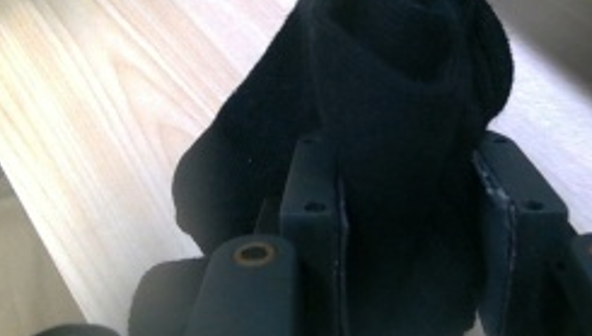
[request] Report the depth value at the surface at [184, 3].
[reply] 22.8 cm
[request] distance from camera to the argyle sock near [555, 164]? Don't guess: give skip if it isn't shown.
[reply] skip
[request] What is the depth value of the surface at [378, 73]?
[reply] 7.9 cm
